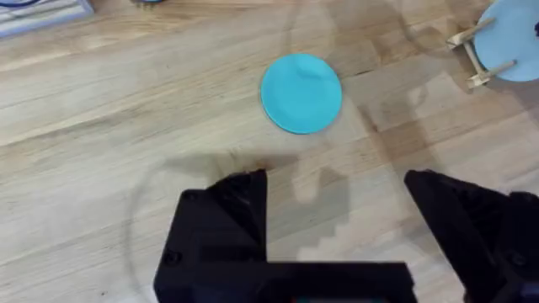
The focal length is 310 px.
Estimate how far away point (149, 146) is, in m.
0.401
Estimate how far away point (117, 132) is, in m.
0.398
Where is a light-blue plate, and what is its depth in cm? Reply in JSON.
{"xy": [506, 41], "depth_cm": 41.8}
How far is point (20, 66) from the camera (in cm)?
39.2
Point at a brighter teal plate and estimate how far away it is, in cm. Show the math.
Position in the image: (300, 88)
Opposite edges: (260, 93), (341, 93)
Size in pixels = 341 - 260 = 81 px
True size: about 11.5 cm
Distance = focal length * true size / size in pixels = 310 * 11.5 / 81 = 44.0 cm
